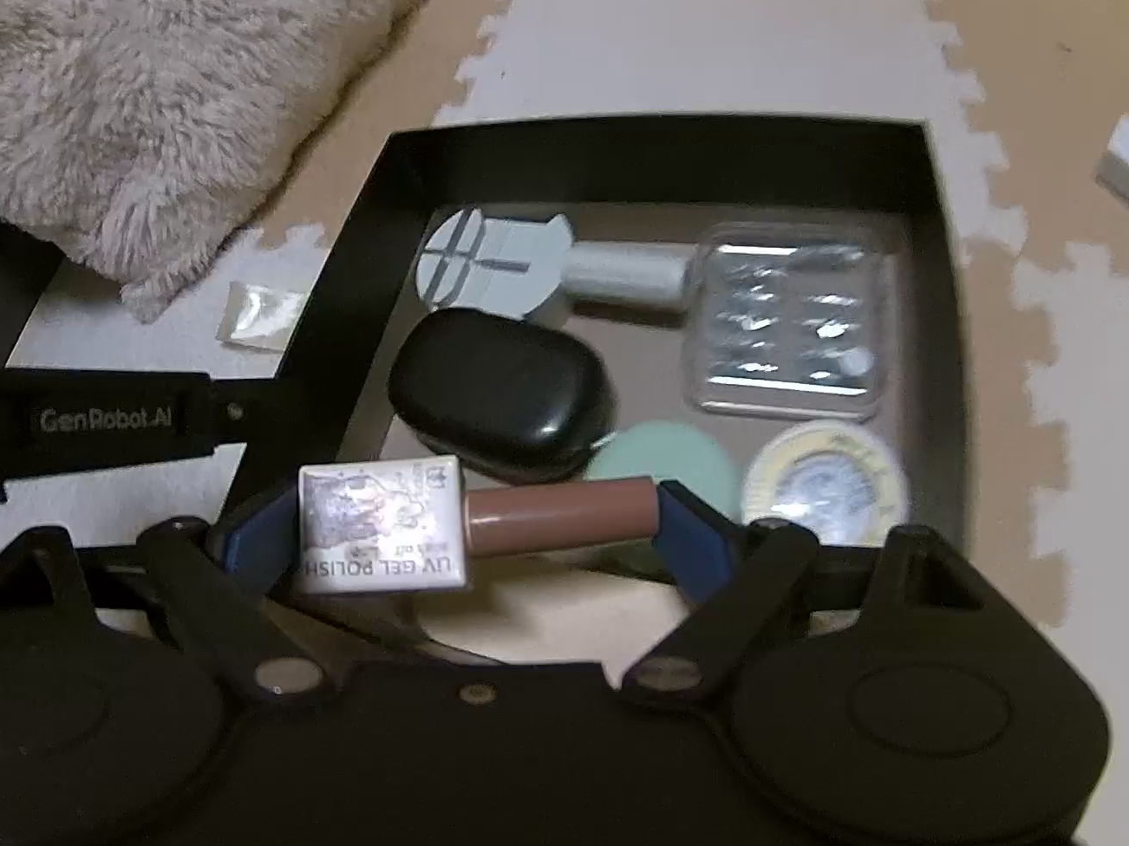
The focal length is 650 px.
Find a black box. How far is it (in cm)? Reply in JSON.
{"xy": [938, 267], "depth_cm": 15.2}
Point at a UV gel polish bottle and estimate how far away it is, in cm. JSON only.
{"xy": [470, 531], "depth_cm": 12.6}
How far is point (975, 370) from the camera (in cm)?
18.0
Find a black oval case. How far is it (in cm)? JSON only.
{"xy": [500, 393], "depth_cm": 20.8}
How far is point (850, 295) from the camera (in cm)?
20.6
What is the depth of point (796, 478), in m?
0.17
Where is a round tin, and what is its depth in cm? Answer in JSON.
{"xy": [825, 484], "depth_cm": 16.5}
